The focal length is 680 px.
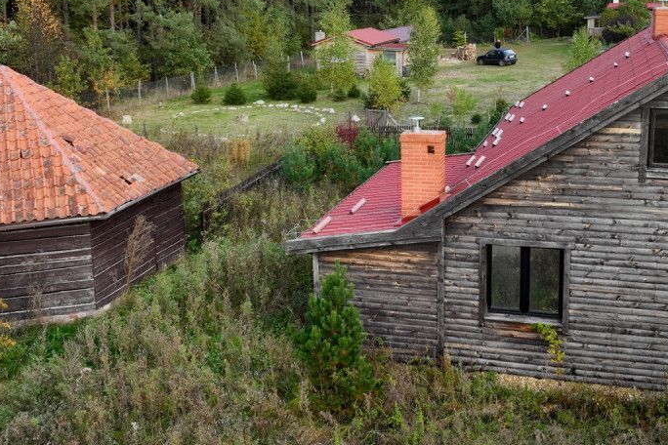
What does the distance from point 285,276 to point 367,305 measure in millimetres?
3067

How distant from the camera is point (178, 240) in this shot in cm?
1740

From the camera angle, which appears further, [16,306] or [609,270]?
[16,306]

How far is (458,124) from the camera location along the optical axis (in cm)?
2756

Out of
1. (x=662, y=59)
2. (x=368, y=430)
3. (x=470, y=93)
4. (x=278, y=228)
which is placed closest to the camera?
(x=368, y=430)

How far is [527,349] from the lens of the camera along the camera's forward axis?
11194 mm

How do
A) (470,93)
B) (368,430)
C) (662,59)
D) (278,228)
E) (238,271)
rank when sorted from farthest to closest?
(470,93) > (278,228) > (238,271) > (662,59) > (368,430)

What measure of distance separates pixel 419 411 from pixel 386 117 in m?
19.6

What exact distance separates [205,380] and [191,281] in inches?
149

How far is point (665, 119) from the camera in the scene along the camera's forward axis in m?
9.76

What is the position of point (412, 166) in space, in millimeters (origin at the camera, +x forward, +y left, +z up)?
(11477, -1345, 958)

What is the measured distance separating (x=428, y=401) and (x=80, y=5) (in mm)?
35791

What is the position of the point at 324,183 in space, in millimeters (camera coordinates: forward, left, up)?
(22160, 265, 1268)

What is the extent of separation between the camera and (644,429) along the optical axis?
10147 millimetres

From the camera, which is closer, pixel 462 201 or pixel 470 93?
pixel 462 201

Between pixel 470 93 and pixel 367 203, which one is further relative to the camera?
pixel 470 93

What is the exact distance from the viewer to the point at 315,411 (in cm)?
1057

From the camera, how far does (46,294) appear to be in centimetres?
1392

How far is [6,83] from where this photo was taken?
1538cm

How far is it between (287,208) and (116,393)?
8.99 metres

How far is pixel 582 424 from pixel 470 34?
178 feet

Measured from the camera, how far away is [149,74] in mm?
42572

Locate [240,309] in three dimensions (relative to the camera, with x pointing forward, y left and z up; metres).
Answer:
(13.69, 1.77, -1.67)
